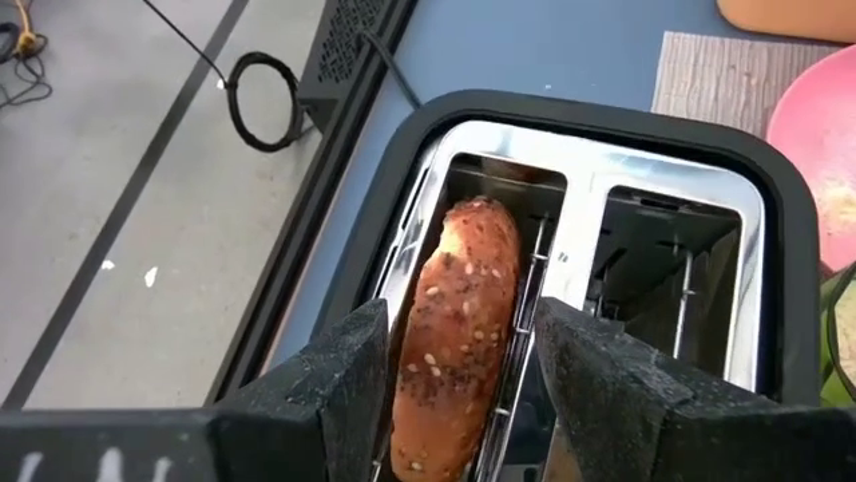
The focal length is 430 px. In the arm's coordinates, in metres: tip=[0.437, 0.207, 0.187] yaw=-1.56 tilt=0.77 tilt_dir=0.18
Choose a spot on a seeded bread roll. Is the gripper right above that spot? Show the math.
Seeded bread roll: at (455, 328)
Where the gripper would land: (471, 320)
Gap right in the image ≈ -0.003 m
Gap up in the image ≈ -0.004 m
Image right, in the arm's axes = (cos(yaw), sin(yaw)) = (cos(-1.56), sin(-1.56)) = (0.011, -1.000)
Image up, in the arm's axes = (-sin(yaw), cos(yaw)) = (1.000, 0.011)
Move = gap right × image right + gap up × image up = -0.003 × (0.011, -1.000) + (-0.004) × (1.000, 0.011) = (-0.004, 0.003) m
Target = tip + move = (0.437, 0.207) + (-0.004, 0.003) = (0.433, 0.210) m
Length of the move = √((-0.004)² + 0.003²) = 0.005 m
Lined up (within 0.02 m)? 0.005 < 0.02, so yes
